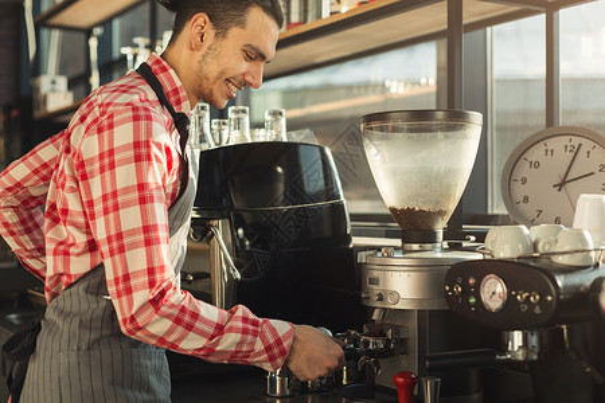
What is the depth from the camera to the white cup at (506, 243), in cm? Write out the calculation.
Opposite edges: (484, 243), (532, 243)
True size across the line of sight ≈ 6.7 cm
Size in pixels = 532 - 484 = 48 px
Focal length ≈ 750 px
Depth = focal length · true size / size in pixels = 750 · 6.7 / 48 = 104.7 cm
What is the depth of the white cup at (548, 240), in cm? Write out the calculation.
Opposite edges: (530, 228), (564, 228)
True size across the line of sight ≈ 4.8 cm
Size in pixels = 564 - 530 = 34 px
Depth = focal length · true size / size in pixels = 750 · 4.8 / 34 = 105.9 cm
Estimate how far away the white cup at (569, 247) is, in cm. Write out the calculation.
Opposite edges: (551, 257), (593, 257)
True size across the line of sight ≈ 5.6 cm
Size in pixels = 593 - 551 = 42 px
Depth = focal length · true size / size in pixels = 750 · 5.6 / 42 = 100.0 cm
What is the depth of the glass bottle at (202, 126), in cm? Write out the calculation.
Opposite edges: (198, 103), (204, 149)
True size across the line of sight ≈ 12.0 cm
Size in pixels = √((204 - 198)² + (149 - 103)²) = 46 px
Depth = focal length · true size / size in pixels = 750 · 12.0 / 46 = 195.7 cm
